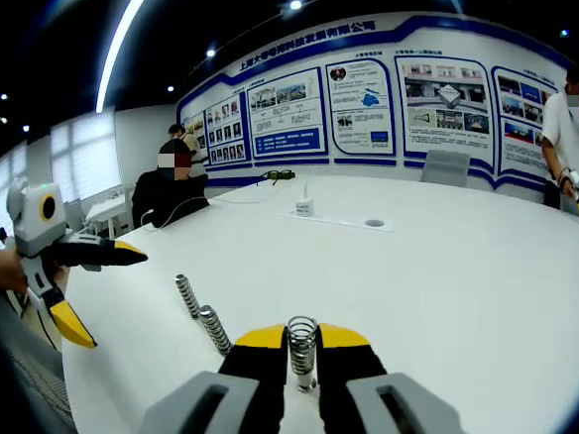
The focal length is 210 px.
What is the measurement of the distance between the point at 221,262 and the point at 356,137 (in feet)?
6.809

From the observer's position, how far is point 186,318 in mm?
211

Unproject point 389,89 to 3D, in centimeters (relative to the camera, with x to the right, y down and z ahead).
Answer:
(94.7, -127.2, 159.9)

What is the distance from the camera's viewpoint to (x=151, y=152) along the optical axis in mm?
3719

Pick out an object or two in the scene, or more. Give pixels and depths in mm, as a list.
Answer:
- person [171,195]: 613 mm
- spring [302,351]: 100 mm

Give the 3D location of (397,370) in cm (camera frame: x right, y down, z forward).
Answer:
(8.8, 12.8, 12.2)

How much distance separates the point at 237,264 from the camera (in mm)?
329

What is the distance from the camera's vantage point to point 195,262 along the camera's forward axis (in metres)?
0.348

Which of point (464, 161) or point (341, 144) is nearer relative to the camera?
point (464, 161)

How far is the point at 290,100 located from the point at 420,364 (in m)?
2.674

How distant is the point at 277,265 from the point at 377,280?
0.150 m

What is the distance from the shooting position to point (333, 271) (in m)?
0.281

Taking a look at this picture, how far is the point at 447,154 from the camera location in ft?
4.036

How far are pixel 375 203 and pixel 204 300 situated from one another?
1.618 feet

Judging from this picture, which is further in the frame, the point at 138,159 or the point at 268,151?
the point at 138,159

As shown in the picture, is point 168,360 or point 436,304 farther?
point 436,304

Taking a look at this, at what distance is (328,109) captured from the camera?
206.6cm

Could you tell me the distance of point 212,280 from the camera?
287 millimetres
